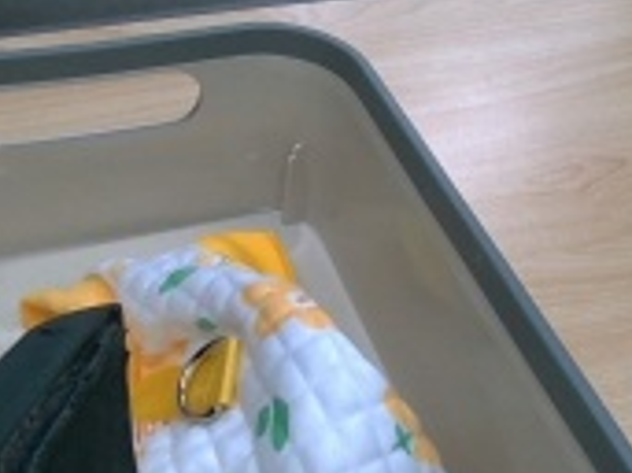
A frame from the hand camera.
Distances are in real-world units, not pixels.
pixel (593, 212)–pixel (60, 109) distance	25 centimetres
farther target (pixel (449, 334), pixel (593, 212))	Pixel (593, 212)
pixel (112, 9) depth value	163 centimetres
